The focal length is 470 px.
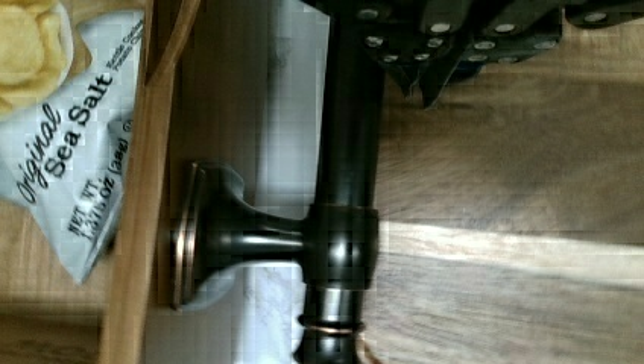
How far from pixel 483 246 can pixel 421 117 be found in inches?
2.67

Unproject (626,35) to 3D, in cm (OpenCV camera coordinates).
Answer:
(13.8, -6.6, 21.7)

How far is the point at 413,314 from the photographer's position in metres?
0.221

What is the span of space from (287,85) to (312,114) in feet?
0.062

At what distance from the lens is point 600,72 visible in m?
0.218

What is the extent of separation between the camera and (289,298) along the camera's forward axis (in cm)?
22.7

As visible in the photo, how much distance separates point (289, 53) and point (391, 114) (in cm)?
6.0

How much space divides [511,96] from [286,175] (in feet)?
0.374

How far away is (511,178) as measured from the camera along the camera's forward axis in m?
0.220

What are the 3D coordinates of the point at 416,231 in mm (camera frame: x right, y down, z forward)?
(42, 26, 224)

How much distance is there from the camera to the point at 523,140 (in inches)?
8.68

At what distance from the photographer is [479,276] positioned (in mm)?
218

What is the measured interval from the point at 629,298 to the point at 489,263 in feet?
0.201

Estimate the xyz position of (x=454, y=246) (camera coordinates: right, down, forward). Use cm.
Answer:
(5.9, 3.3, 22.1)

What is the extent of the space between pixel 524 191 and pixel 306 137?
107 millimetres

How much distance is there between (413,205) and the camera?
225mm

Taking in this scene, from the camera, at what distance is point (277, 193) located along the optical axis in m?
0.230

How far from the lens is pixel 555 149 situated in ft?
0.715
